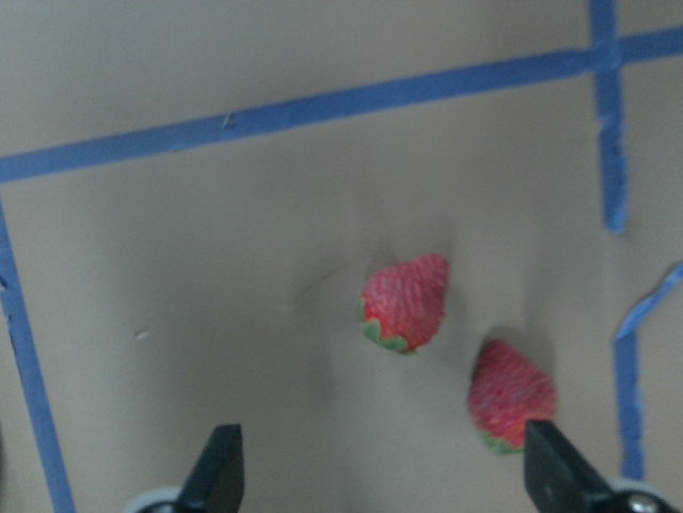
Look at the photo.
- Teleop here, how wide is the strawberry at x=401, y=298 so I can set the jaws?
- 31 mm
- what is distance of the strawberry at x=401, y=298 to the camera
- 177 mm
